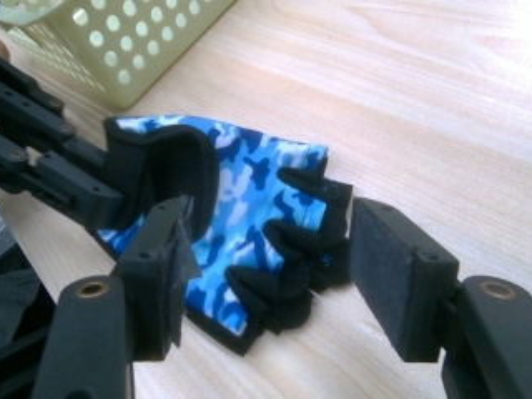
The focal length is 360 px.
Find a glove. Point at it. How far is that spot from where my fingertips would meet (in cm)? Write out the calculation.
Where the fingertips would meet: at (265, 220), depth ≈ 11.2 cm
Glove: at (268, 248), depth ≈ 14.8 cm
Forward = object depth - fingertip depth = 14.8 - 11.2 = 3.6 cm
Right of the fingertips ≈ 0.4 cm
Down from the fingertips ≈ 1.4 cm
Total distance = sqrt(forward^2 + right^2 + down^2) = sqrt(3.6^2 + 0.4^2 + 1.4^2) = 3.9 cm
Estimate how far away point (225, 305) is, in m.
0.15
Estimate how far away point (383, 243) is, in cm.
8.4
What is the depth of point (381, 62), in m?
0.21
